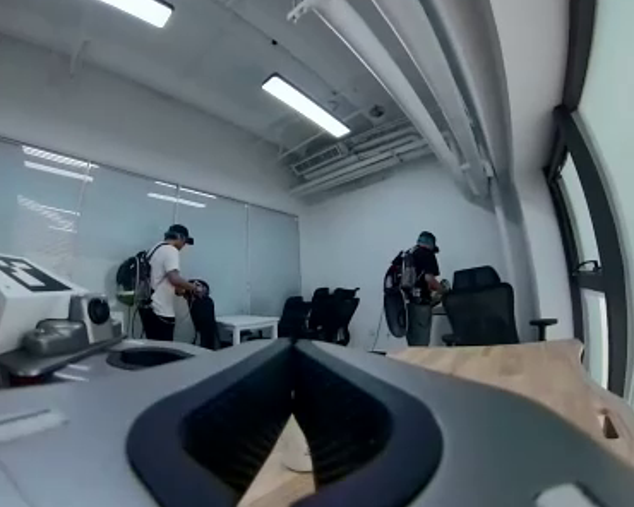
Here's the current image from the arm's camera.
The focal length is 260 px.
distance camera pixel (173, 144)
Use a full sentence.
From the lens, pixel (173, 144) is about 2792 mm away.
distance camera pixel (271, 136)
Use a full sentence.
From the lens, pixel (271, 136) is about 3726 mm away.
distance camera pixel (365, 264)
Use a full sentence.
From the lens, pixel (365, 264) is about 3858 mm away.
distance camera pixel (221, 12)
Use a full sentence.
From the lens, pixel (221, 12) is about 1634 mm away.
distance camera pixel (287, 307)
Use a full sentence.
From the lens, pixel (287, 307) is about 3664 mm away.
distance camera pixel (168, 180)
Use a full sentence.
From the lens, pixel (168, 180) is about 2765 mm away.
